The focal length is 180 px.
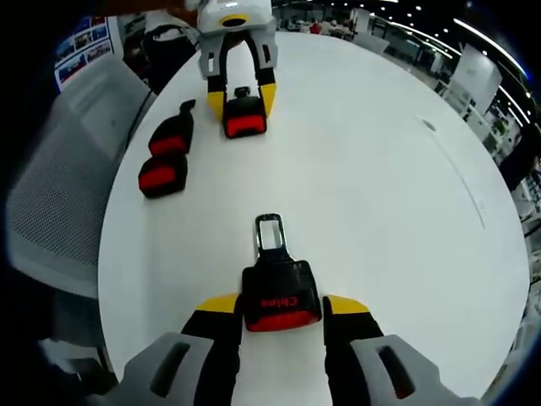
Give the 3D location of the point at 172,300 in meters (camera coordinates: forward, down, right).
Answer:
(0.125, 0.080, -0.090)

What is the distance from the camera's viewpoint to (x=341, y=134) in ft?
0.745

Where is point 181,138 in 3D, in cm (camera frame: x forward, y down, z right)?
(17.8, -8.4, -11.0)

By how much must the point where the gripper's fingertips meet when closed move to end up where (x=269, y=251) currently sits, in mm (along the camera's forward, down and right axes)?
(18, -28, -9)

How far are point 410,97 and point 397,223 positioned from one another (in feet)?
1.727

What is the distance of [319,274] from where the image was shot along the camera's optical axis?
14.2 cm

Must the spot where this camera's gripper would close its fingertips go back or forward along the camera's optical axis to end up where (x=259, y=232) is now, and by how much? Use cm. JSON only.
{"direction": "forward", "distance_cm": 2.9}

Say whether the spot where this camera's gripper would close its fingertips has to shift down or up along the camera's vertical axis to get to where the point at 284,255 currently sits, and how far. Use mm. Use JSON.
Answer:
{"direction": "up", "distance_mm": 26}

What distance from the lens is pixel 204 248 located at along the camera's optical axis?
0.149m

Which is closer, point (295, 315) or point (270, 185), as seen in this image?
point (295, 315)

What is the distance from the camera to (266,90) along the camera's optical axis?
0.199 meters

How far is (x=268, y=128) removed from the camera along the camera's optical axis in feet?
0.737

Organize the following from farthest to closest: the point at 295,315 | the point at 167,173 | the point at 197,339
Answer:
the point at 167,173, the point at 295,315, the point at 197,339

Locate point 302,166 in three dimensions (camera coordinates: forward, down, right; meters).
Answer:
(0.195, -0.049, 0.030)

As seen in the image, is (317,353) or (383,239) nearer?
(317,353)

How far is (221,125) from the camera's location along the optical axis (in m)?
0.229

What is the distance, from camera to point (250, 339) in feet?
0.378

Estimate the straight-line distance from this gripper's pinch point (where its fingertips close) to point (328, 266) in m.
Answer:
0.048

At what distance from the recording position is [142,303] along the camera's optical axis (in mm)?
119

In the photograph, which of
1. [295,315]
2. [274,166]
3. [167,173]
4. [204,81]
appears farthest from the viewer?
[204,81]

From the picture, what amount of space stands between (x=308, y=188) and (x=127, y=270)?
212 millimetres

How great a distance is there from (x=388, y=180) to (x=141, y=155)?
34.6 centimetres

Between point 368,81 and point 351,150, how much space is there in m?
0.369

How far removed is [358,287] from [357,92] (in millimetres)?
391

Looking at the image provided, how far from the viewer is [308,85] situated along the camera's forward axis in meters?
0.303

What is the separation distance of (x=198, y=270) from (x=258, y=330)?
0.243ft

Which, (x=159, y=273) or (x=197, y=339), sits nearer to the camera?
(x=197, y=339)
